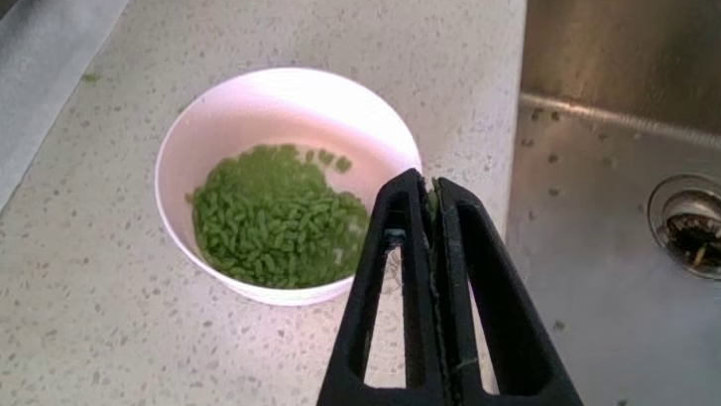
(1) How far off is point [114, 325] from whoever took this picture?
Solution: around 28.6 centimetres
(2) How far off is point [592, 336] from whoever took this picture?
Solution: around 50.1 centimetres
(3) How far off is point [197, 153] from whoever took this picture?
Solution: around 30.0 centimetres
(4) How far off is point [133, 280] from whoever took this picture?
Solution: around 29.7 centimetres
